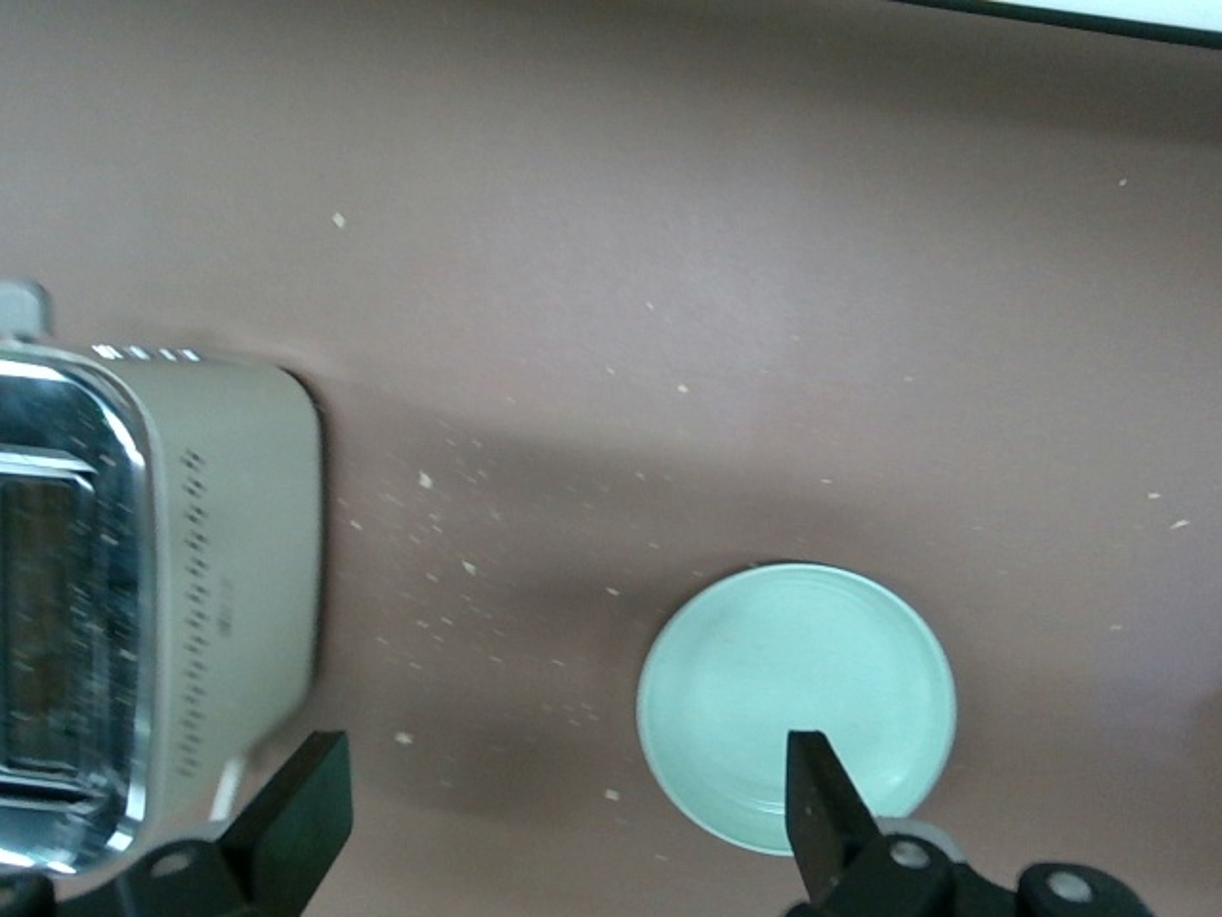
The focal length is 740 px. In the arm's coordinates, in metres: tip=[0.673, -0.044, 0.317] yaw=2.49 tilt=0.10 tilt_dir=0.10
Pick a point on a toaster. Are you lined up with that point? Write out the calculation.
Toaster: at (163, 467)
Spot straight below the gripper: (639, 482)
Gap right in the picture ≈ -0.206 m
Gap up in the picture ≈ 0.038 m
Picture right, in the arm's axes = (cos(yaw), sin(yaw)) = (cos(2.49), sin(2.49)) = (-0.795, 0.606)
Picture up, in the arm's axes = (-sin(yaw), cos(yaw)) = (-0.606, -0.795)
Move = gap right * picture right + gap up * picture up = -0.206 * (-0.795, 0.606) + 0.038 * (-0.606, -0.795) = (0.141, -0.155) m
New position = tip + move = (0.673, -0.044) + (0.141, -0.155) = (0.814, -0.199) m
Distance to move = sqrt(0.141^2 + (-0.155)^2) = 0.210 m
Lined up (within 0.02 m)? 0.210 >= 0.02, so no
